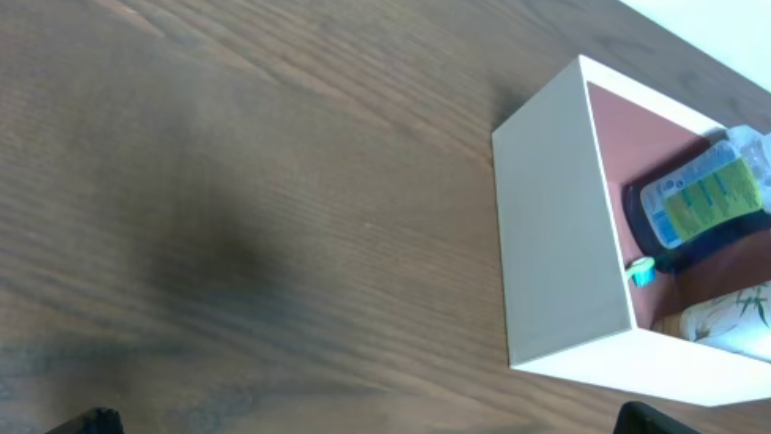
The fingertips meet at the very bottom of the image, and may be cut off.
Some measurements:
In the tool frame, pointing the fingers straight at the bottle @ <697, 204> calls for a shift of 252 mm right and 63 mm down.
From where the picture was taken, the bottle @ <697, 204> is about 375 mm away.
